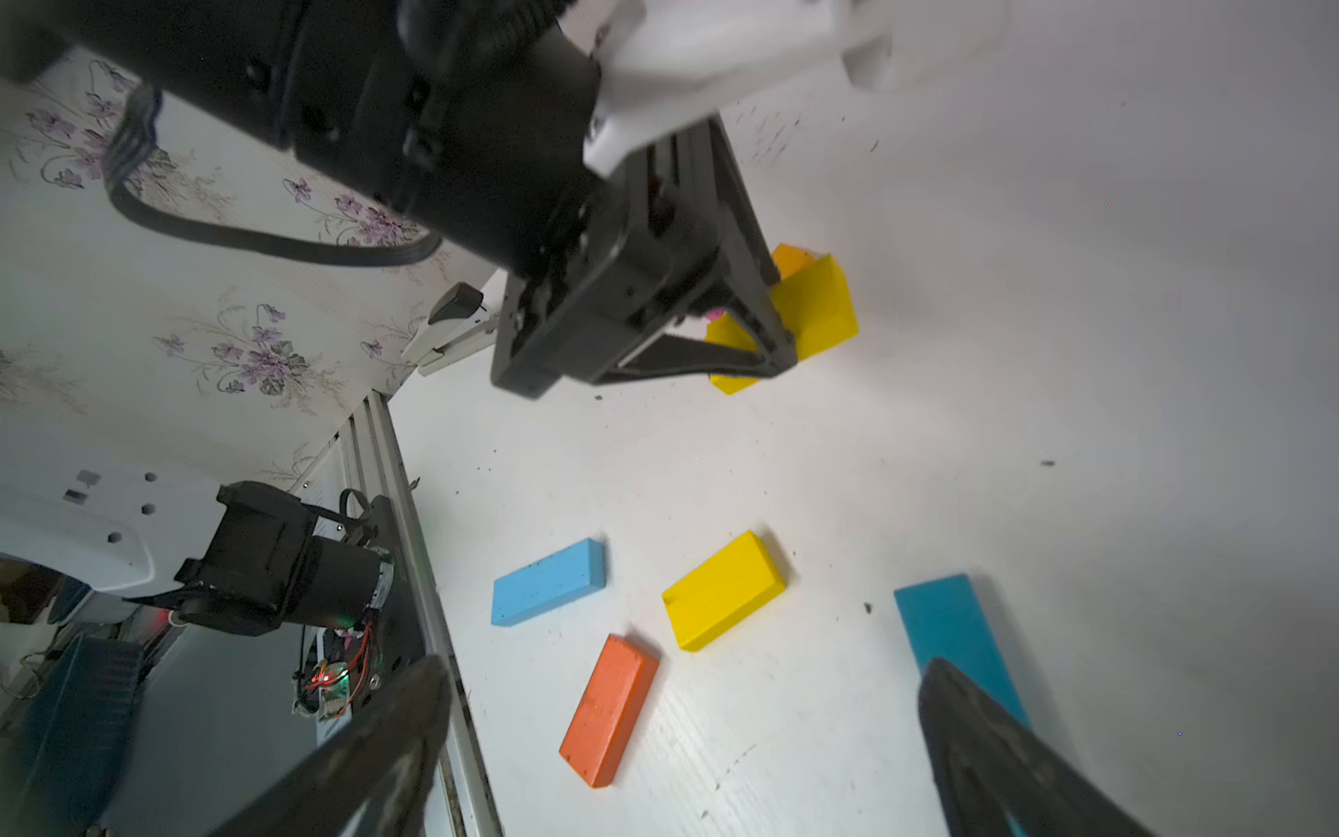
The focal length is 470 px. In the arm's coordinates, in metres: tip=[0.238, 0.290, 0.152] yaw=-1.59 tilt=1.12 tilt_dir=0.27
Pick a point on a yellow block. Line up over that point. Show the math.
Yellow block: pixel (736, 582)
Going straight down, the gripper lands at: (848, 716)
Error right in the picture ≈ -0.041 m
Error up in the picture ≈ 0.055 m
Picture right, in the arm's axes = (cos(yaw), sin(yaw)) = (cos(-1.59), sin(-1.59)) = (-0.019, -1.000)
Picture up, in the arm's axes = (-sin(yaw), cos(yaw)) = (1.000, -0.019)
Move = error right · picture right + error up · picture up = -0.041 · (-0.019, -1.000) + 0.055 · (1.000, -0.019) = (0.056, 0.040) m
Target = tip + move = (0.238, 0.290) + (0.056, 0.040) = (0.294, 0.330) m
Distance to move = √(0.056² + 0.040²) = 0.069 m
Lined up to begin with (within 0.02 m)? 0.069 ≥ 0.02, so no
